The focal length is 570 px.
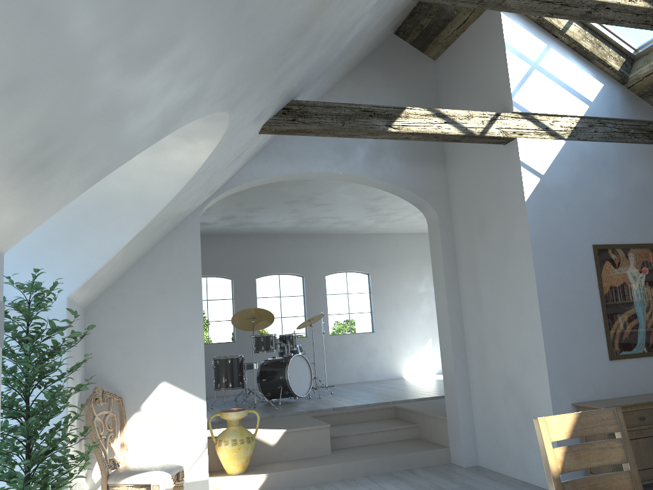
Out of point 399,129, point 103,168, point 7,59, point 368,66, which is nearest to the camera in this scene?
point 7,59

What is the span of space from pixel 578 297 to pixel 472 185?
1541 millimetres

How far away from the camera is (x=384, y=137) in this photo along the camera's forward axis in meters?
4.93

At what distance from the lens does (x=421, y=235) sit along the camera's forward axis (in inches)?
471

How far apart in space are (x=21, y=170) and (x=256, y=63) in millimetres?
1414

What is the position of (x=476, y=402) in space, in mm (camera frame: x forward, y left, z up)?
(5872, -1559, -1639)

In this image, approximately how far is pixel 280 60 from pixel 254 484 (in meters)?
4.05

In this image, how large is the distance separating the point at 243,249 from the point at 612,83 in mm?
6984

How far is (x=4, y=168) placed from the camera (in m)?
1.56

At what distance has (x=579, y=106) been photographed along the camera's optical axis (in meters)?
5.45

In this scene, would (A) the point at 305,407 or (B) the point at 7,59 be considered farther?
(A) the point at 305,407

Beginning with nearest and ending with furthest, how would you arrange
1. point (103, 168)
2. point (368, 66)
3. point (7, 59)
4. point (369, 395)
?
point (7, 59) → point (103, 168) → point (368, 66) → point (369, 395)

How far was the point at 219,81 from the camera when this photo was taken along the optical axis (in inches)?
98.9

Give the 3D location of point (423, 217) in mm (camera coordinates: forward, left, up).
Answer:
(10328, -1776, 507)

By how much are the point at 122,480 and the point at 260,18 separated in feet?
12.0

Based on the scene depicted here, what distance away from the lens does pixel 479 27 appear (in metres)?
5.70

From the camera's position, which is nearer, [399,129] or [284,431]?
[399,129]

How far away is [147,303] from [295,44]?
3.01 m

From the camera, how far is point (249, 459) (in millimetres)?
5564

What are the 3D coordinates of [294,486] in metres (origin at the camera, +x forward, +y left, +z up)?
(5.52, 0.31, -2.36)

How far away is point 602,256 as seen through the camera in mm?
5213

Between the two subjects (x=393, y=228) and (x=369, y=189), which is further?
(x=393, y=228)

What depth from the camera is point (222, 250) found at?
34.9 ft
